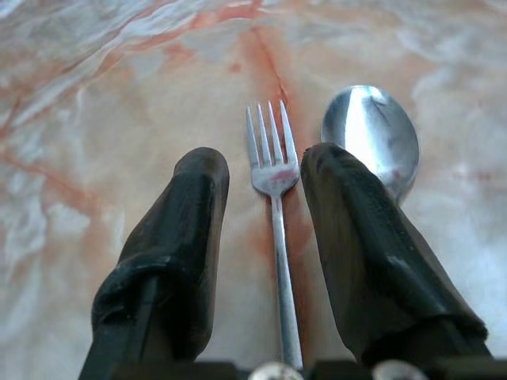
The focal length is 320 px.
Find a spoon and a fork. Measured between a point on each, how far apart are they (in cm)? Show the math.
Spoon: pixel (367, 123), depth ≈ 13.2 cm
Fork: pixel (275, 178), depth ≈ 14.2 cm
Gap in the image plane ≈ 4.4 cm
Depth gap = 14.2 − 13.2 = 1.0 cm
Total distance = √(gap in the image plane² + depth gap²) = √(4.4² + 1.0²) = 4.5 cm
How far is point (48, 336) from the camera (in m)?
0.125
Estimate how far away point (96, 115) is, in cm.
23.1
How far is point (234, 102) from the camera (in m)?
0.192
